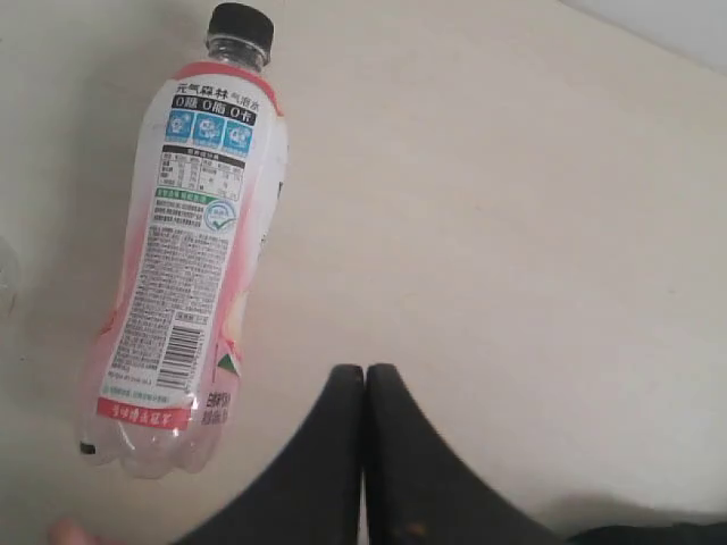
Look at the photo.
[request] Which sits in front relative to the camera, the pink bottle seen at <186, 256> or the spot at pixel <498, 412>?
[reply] The pink bottle seen at <186, 256>
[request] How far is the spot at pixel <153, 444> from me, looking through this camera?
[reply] Around 0.226 m
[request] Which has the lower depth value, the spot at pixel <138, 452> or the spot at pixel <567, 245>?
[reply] The spot at pixel <138, 452>
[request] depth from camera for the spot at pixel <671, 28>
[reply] Around 0.345 m
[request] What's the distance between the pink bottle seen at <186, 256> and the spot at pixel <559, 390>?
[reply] Around 0.225 m
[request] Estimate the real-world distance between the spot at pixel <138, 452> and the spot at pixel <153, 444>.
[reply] Around 0.007 m
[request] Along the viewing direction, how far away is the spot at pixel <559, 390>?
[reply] Around 0.328 m
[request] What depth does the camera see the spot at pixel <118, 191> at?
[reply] Around 0.297 m
